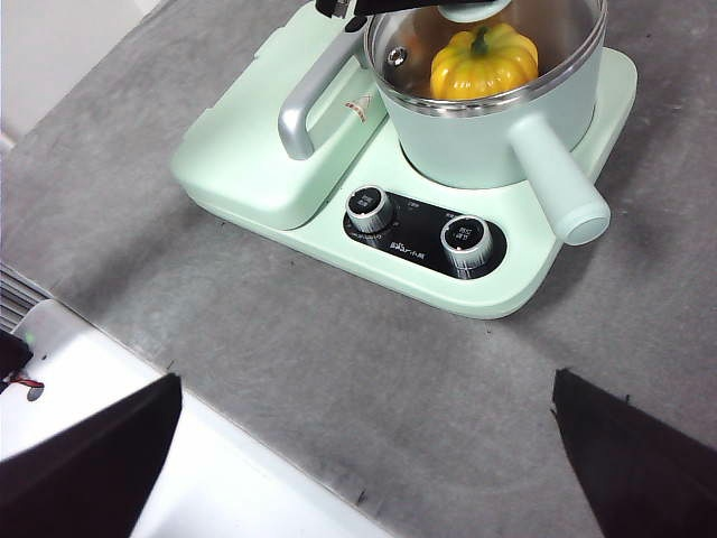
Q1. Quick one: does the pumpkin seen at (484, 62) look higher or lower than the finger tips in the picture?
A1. Higher.

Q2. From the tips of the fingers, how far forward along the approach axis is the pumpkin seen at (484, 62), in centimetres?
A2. 29.8 centimetres.

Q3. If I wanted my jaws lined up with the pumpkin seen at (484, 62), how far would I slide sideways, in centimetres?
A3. Right by 8.6 centimetres.

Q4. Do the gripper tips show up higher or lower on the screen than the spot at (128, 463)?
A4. Higher.

